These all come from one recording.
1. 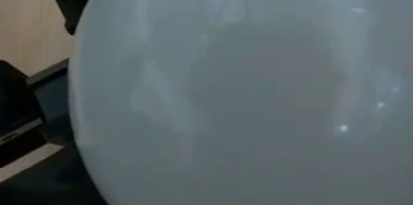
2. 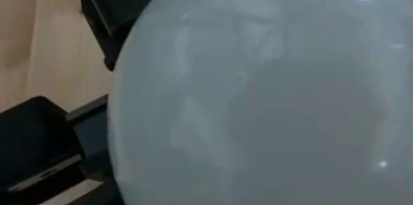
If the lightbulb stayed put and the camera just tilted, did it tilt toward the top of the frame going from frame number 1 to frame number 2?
yes
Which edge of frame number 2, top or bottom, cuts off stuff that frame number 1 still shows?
bottom
